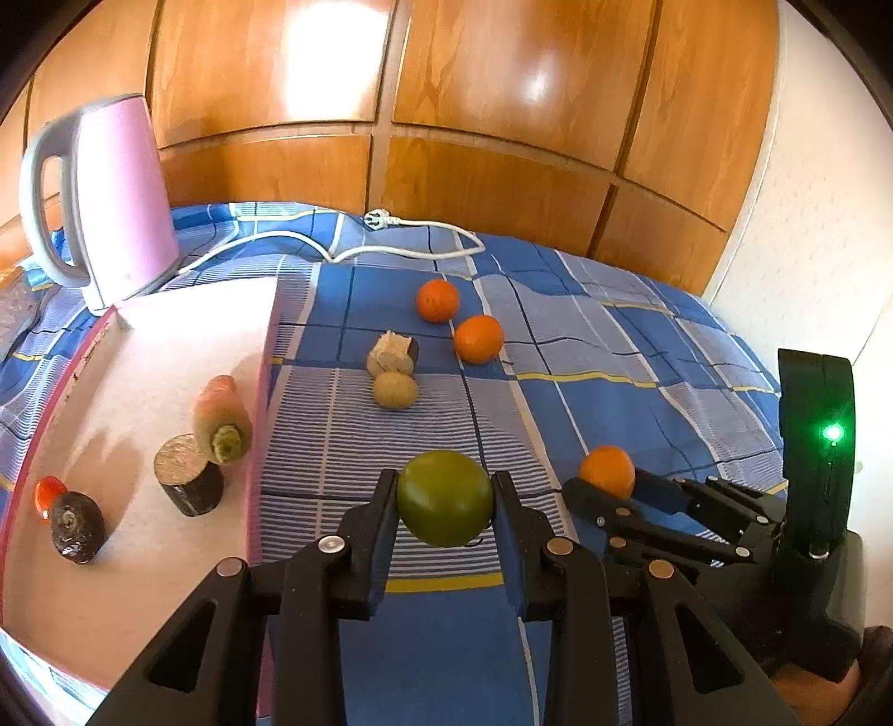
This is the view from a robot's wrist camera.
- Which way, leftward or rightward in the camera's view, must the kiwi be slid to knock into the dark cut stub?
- Leftward
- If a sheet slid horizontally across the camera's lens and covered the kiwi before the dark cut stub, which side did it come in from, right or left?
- Right
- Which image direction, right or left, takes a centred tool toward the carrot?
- Left
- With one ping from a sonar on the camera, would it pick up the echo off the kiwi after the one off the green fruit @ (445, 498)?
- Yes
